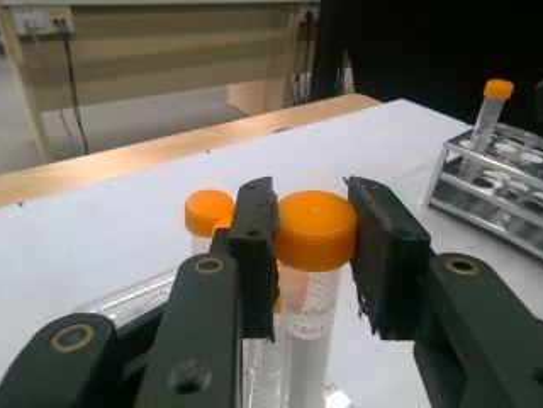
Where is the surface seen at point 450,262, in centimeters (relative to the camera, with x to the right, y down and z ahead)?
(3.1, 1.0, 6.3)

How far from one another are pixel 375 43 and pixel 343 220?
150.9 centimetres

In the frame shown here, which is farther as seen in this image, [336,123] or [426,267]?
[336,123]

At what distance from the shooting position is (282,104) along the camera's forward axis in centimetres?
193.8

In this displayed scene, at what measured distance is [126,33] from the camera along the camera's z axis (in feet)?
4.55

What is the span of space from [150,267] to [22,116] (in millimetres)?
2387

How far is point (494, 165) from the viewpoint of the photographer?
31.5cm

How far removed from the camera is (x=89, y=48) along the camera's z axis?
134.5cm

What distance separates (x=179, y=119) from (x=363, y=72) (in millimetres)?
1160

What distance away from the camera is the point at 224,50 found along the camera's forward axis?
162.7 centimetres

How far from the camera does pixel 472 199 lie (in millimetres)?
360

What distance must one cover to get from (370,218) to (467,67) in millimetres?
1281

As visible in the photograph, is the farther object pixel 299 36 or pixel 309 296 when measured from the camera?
pixel 299 36

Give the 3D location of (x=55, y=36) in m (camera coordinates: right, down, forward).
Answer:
(-0.750, -0.579, 1.269)

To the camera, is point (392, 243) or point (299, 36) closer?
point (392, 243)

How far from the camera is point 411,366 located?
0.23m

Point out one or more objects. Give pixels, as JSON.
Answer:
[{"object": "clear tube", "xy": [316, 230]}]

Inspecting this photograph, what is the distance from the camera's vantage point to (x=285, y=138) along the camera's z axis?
0.49 m
